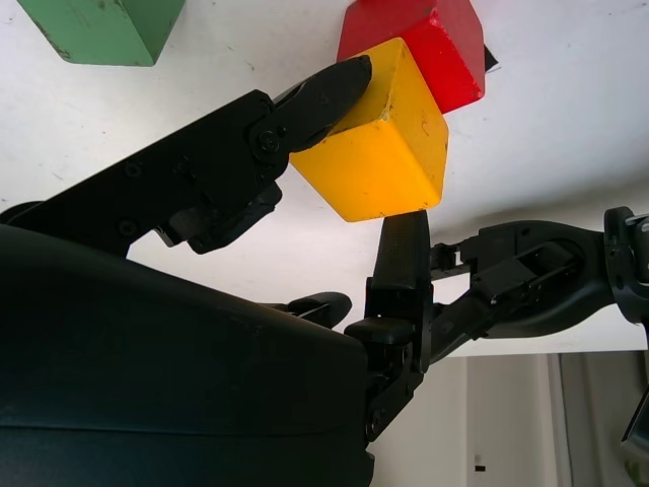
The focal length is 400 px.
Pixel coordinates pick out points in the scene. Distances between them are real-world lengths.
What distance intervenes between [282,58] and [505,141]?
151mm

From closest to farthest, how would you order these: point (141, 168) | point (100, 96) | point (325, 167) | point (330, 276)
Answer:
point (141, 168), point (325, 167), point (100, 96), point (330, 276)

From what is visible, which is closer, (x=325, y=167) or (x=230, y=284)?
(x=325, y=167)

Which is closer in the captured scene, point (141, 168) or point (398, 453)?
point (141, 168)

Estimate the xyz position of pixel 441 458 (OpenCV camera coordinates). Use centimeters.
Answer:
(39.1, 77.2, 143.0)

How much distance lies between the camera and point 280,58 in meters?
0.23

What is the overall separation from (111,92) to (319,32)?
0.533 ft

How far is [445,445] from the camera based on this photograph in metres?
1.45

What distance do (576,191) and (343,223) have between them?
0.656 ft

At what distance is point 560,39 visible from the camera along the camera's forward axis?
19.3 centimetres

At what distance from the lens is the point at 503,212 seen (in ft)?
1.09

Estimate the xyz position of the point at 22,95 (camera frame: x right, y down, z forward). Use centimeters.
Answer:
(-23.1, -11.1, 29.4)

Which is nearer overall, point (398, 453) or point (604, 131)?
point (604, 131)

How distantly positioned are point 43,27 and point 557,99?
0.26 m

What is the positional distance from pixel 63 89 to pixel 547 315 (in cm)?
36.8

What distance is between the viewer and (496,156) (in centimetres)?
27.5

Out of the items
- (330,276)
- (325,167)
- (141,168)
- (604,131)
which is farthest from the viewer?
(330,276)

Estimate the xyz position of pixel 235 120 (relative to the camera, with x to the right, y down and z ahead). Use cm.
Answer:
(-2.2, -2.8, 8.9)

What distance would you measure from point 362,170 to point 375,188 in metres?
0.01

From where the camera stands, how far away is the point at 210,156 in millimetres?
84

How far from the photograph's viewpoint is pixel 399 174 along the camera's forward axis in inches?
5.60

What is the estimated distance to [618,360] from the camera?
1.58m

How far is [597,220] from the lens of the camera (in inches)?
12.61
